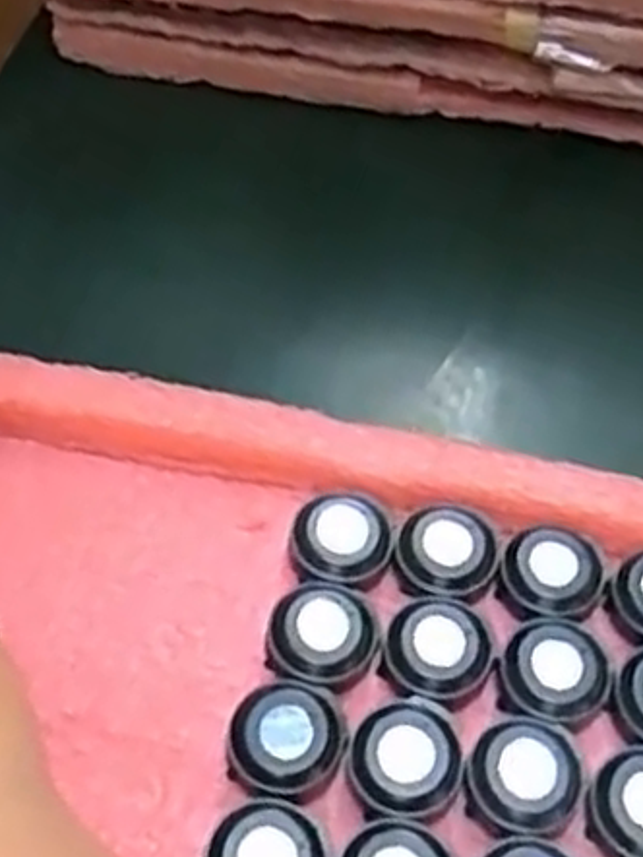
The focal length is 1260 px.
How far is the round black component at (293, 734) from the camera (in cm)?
32.3
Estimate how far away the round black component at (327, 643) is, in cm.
34.3
